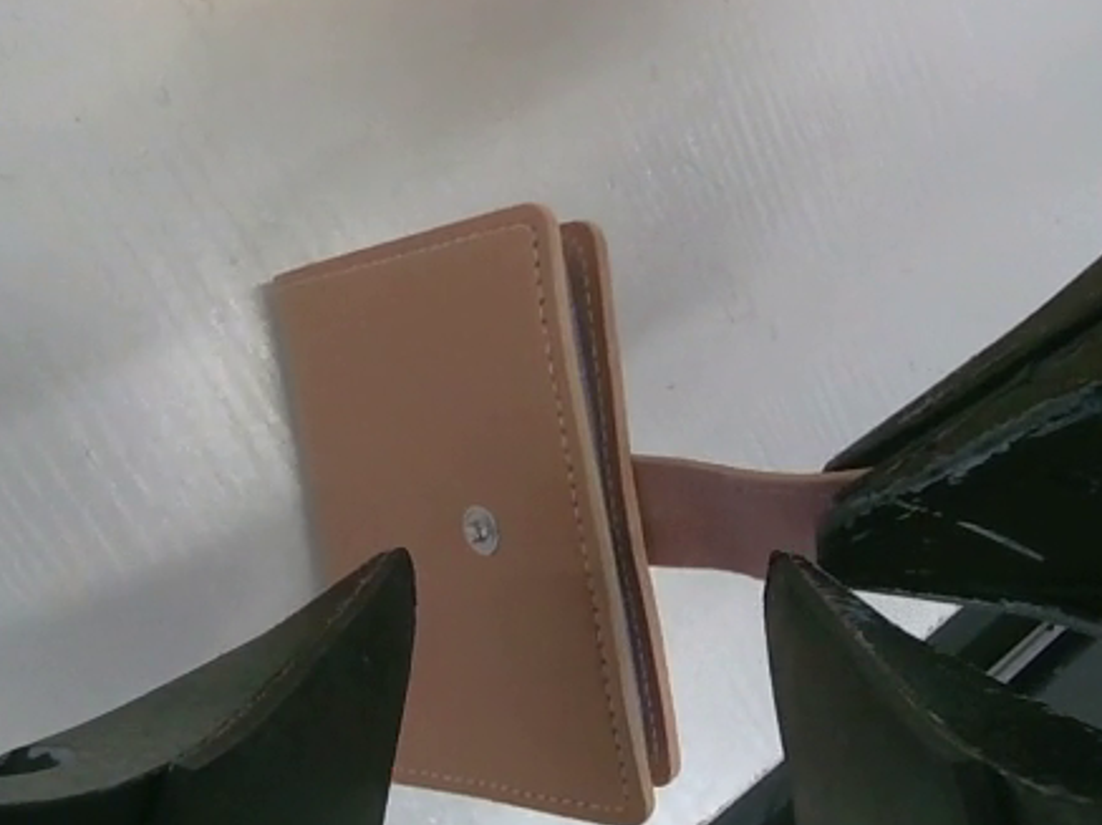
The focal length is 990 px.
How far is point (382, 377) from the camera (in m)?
0.188
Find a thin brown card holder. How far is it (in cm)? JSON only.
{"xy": [450, 354], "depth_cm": 17.3}
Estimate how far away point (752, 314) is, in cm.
25.5
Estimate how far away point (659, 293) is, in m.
0.245
